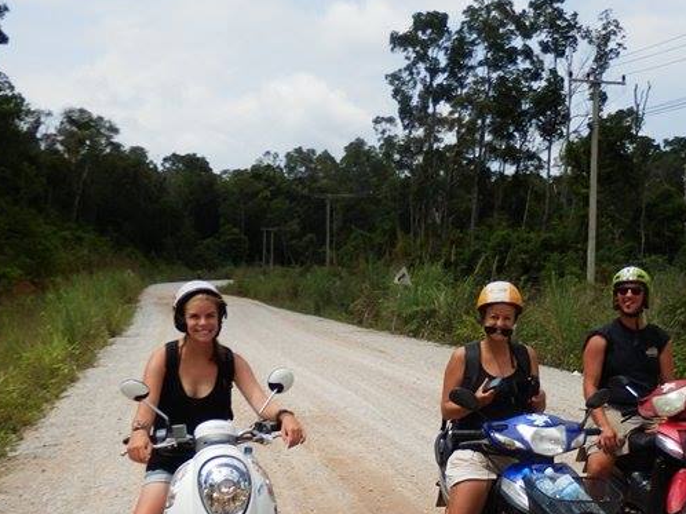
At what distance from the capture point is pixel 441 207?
1820 inches

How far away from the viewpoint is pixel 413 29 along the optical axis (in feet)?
144

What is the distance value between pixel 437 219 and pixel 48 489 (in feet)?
134

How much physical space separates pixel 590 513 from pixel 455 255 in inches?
1025

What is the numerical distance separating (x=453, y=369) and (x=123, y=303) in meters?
28.0

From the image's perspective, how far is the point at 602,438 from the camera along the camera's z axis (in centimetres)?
432

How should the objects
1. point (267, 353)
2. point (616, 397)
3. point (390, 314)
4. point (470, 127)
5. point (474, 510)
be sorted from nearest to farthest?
point (474, 510), point (616, 397), point (267, 353), point (390, 314), point (470, 127)

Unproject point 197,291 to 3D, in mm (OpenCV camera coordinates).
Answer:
(-640, 159, 3908)

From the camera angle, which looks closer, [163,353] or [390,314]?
[163,353]

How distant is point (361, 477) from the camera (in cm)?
671

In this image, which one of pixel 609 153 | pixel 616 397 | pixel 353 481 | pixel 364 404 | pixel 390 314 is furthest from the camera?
pixel 609 153

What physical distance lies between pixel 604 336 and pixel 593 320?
10007mm

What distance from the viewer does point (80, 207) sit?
74.0 meters

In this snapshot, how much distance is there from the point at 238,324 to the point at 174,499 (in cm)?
2078

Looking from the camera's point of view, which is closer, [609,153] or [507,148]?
[609,153]

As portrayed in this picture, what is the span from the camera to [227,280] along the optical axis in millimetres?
67355

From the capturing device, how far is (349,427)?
28.4ft

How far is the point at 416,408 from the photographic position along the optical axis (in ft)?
32.1

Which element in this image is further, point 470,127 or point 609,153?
point 470,127

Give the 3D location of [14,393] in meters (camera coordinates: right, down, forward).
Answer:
(-3.40, 1.44, 9.21)

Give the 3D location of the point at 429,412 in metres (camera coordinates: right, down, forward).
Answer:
(0.97, 1.75, 9.50)

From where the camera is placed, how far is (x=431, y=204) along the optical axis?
4662cm

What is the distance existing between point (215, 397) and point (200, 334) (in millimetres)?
299
